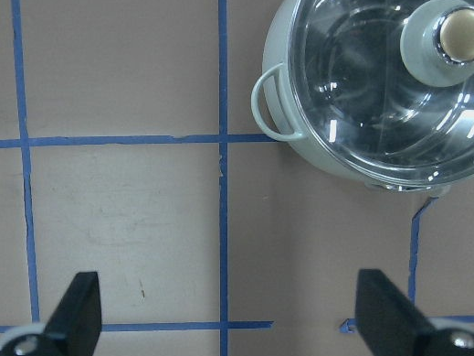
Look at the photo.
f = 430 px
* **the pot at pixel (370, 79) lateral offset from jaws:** 16.9 centimetres right
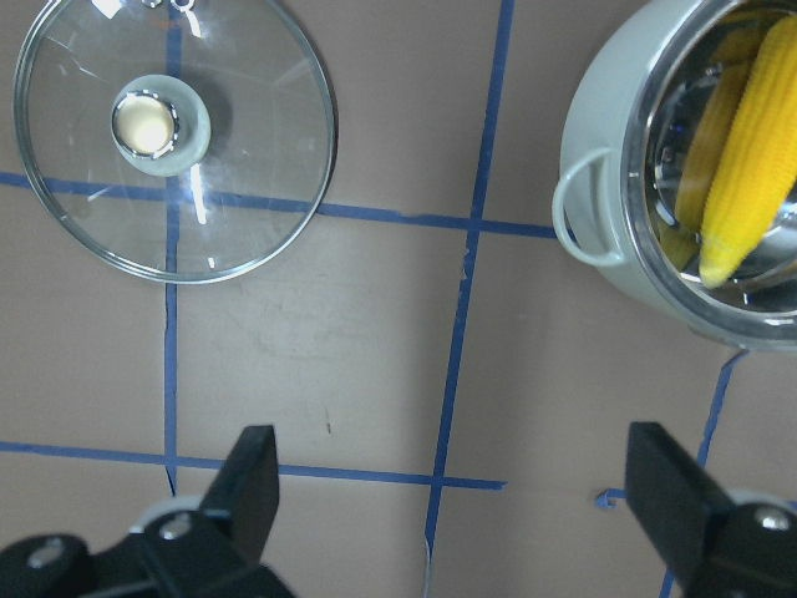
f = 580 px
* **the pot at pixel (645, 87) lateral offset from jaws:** 11.4 centimetres right
